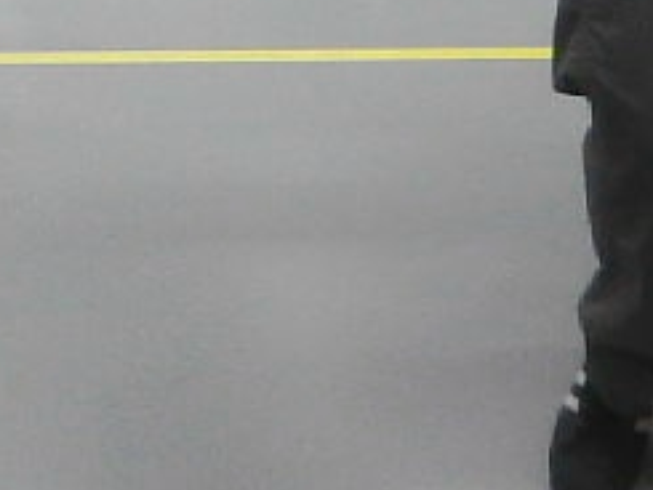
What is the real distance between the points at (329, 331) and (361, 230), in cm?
25.1
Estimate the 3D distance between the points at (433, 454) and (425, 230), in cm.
48.9
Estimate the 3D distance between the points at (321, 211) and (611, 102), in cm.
97.6
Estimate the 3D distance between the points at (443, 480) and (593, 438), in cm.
17.5
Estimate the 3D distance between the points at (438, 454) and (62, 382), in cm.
49.3
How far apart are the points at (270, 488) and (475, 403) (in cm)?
26.0
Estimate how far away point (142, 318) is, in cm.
171.0
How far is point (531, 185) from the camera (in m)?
2.06
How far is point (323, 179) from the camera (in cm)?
206.0
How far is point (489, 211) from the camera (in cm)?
194.7
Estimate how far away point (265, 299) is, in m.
1.76
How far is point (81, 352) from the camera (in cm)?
164.3
